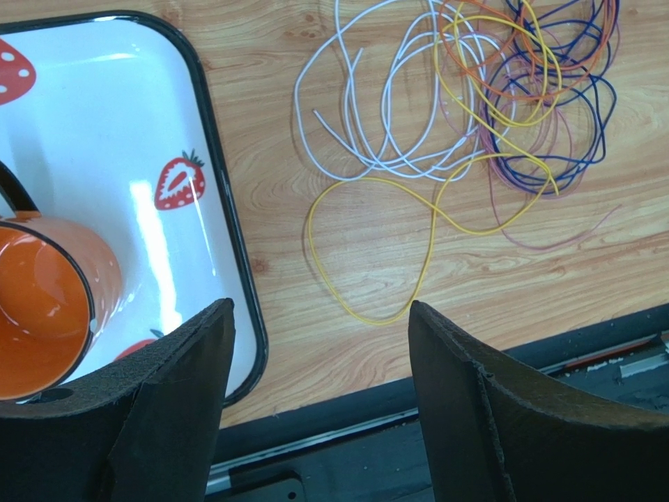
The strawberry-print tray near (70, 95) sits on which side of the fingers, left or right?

left

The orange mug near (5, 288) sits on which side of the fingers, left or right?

left

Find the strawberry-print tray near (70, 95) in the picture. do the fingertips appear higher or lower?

lower

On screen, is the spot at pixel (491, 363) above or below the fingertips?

below

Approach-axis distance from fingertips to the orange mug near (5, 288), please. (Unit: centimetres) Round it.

8

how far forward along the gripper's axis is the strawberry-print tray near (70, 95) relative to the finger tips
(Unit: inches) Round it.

7

